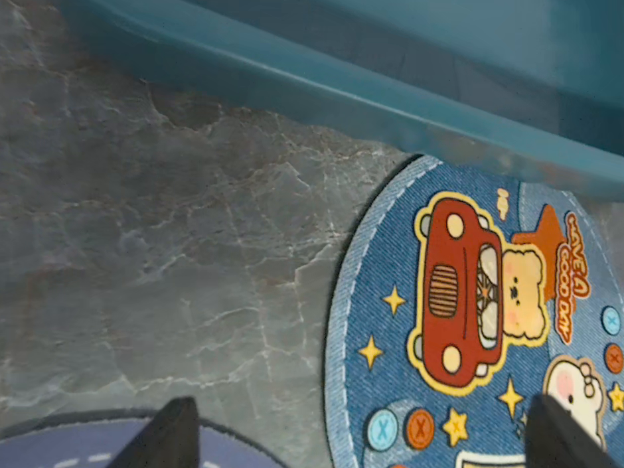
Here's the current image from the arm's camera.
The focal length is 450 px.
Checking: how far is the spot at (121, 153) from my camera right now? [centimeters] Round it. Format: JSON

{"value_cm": 15}

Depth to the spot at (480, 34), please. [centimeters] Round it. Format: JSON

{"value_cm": 21}

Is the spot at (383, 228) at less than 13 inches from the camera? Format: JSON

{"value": true}

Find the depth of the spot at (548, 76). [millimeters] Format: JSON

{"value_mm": 231}

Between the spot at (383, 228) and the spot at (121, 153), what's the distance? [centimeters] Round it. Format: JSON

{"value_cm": 10}

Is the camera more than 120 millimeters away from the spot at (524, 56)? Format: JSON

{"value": true}

